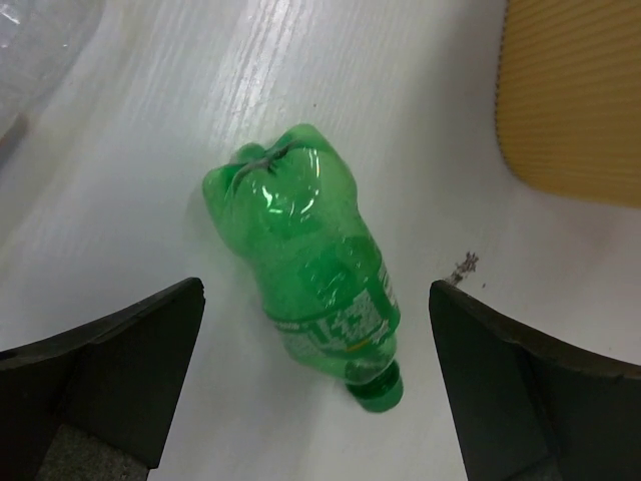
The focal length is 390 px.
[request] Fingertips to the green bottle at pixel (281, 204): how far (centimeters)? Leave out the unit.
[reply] 3.4
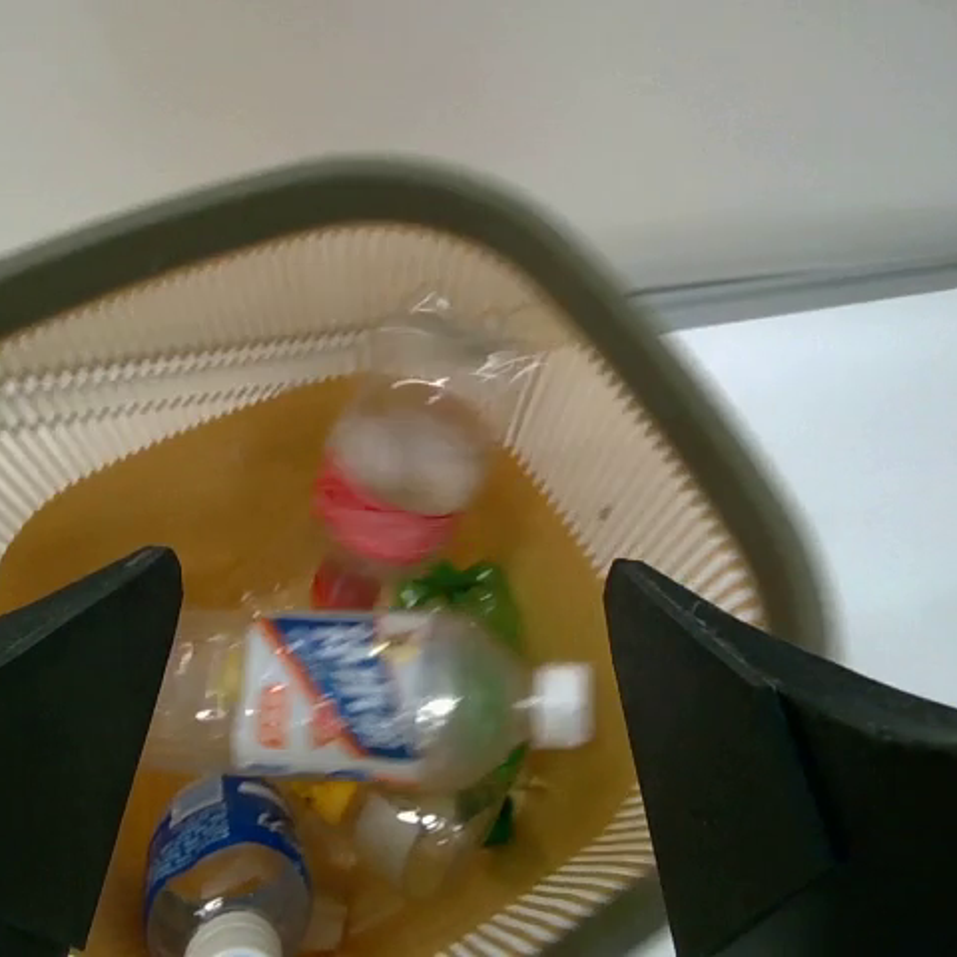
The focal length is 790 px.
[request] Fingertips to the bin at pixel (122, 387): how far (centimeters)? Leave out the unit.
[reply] 18.1
